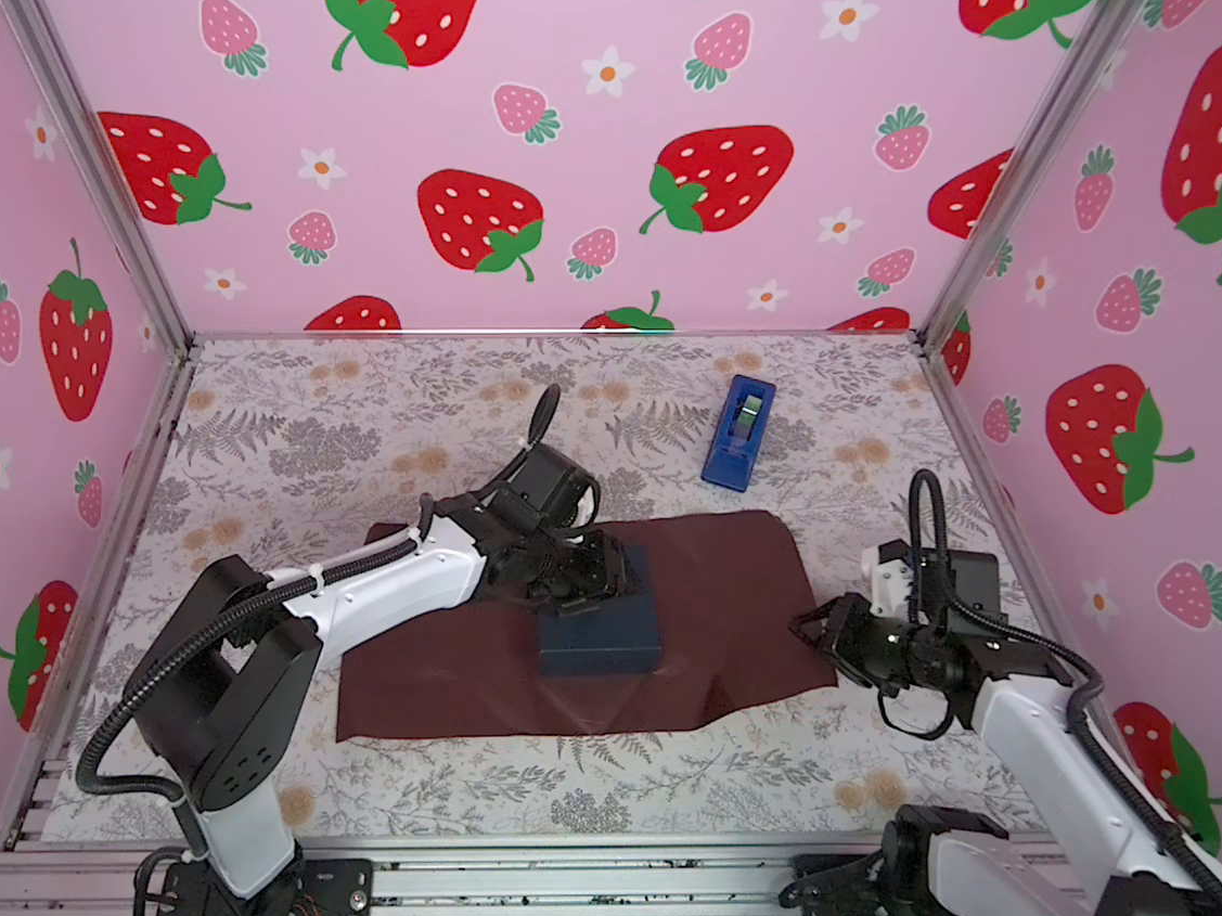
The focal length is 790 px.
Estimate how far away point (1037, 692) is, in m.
0.577
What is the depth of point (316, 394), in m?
1.168
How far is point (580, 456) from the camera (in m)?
1.096
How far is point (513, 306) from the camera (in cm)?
124.1
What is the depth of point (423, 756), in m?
0.844
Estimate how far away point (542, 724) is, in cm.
86.6
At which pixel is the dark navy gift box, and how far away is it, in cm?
(590, 643), 84.1 cm
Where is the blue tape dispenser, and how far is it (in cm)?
(733, 450), 102.0 cm
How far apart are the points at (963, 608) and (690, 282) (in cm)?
65.7
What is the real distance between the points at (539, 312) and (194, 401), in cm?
53.4
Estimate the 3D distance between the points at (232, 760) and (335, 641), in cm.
8.9
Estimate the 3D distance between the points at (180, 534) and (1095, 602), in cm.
112.2
